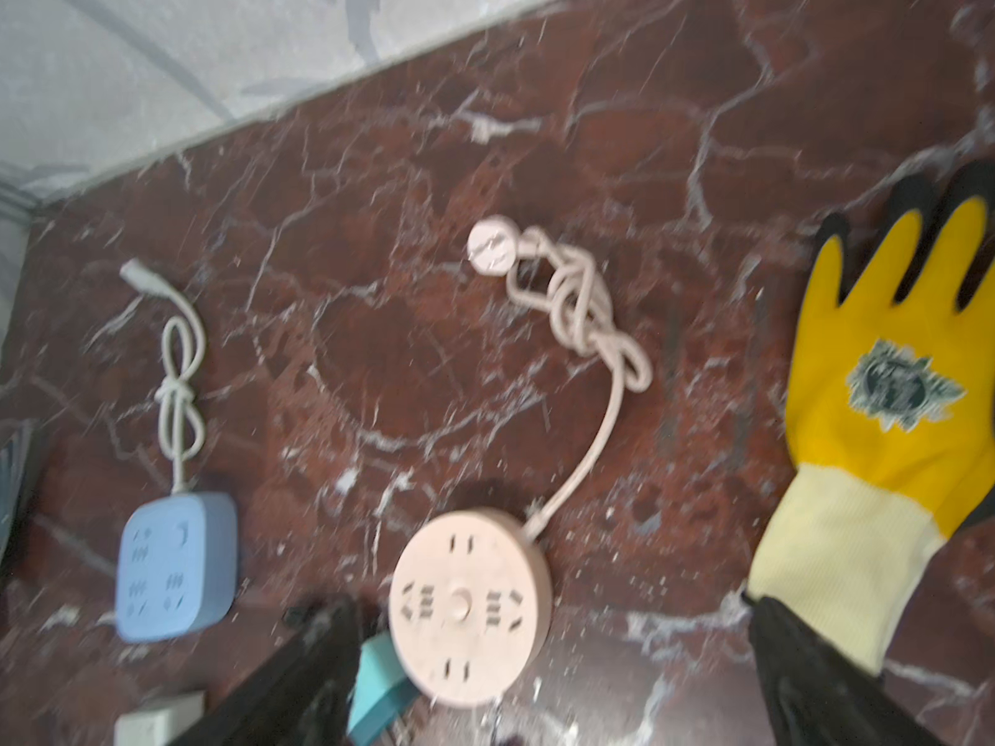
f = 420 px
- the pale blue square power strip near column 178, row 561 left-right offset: Left: 296 millimetres
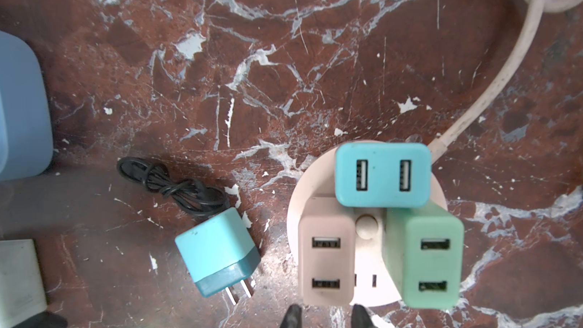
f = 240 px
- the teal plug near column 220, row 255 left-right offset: Left: 70 millimetres
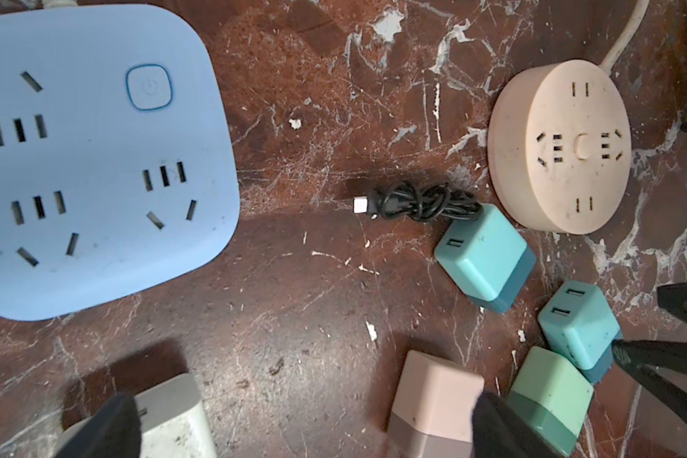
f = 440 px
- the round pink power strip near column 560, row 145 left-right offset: Right: 153 millimetres
